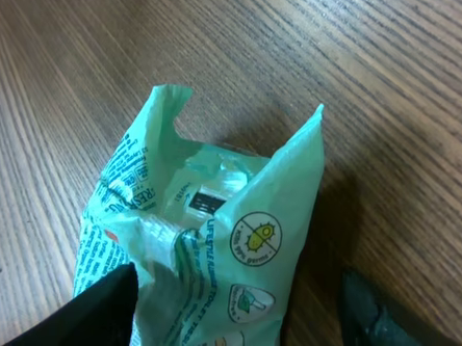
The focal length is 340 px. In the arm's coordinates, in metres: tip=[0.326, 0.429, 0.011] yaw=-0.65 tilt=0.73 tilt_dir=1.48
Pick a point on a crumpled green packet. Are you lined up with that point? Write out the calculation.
Crumpled green packet: pixel (194, 246)
Going straight down, the gripper lands at: (236, 281)
Error right in the image ~ 0.000 m
Error up in the image ~ 0.011 m
Image right, in the arm's axes = (cos(yaw), sin(yaw)) = (cos(-0.65), sin(-0.65)) = (0.796, -0.605)
Image up, in the arm's axes = (-sin(yaw), cos(yaw)) = (0.605, 0.796)
Move = error right * image right + error up * image up = 0.000 * (0.796, -0.605) + 0.011 * (0.605, 0.796) = (0.007, 0.009) m
New position = tip + move = (0.326, 0.429) + (0.007, 0.009) = (0.333, 0.438) m
Distance to move = sqrt(0.007**2 + 0.009**2) = 0.011 m
Lined up (within 0.02 m)? 0.011 < 0.02, so yes
